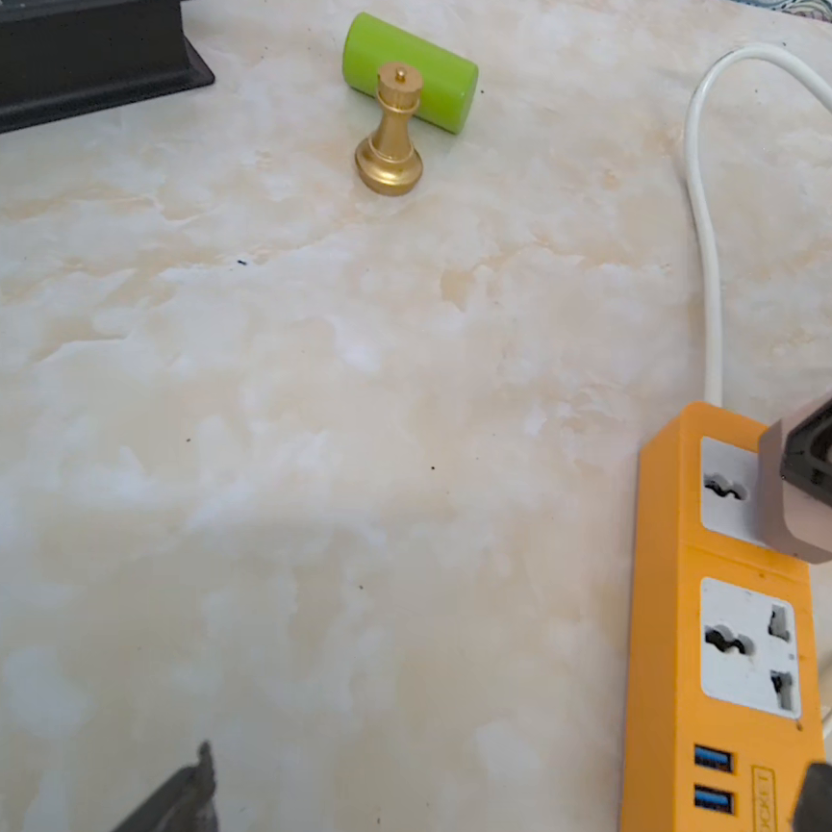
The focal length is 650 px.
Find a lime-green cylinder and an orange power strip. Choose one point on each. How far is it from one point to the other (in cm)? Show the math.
Lime-green cylinder: at (380, 41), depth ≈ 28.4 cm
Orange power strip: at (726, 743), depth ≈ 17.6 cm
Offset in the image plane ≈ 26.8 cm
Depth offset = 28.4 - 17.6 = 10.8 cm
Total distance = √(offset in the image plane² + depth offset²) = √(26.8² + 10.8²) = 28.9 cm
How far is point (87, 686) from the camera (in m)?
0.174
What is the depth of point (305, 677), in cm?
18.9
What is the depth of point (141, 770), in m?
0.169
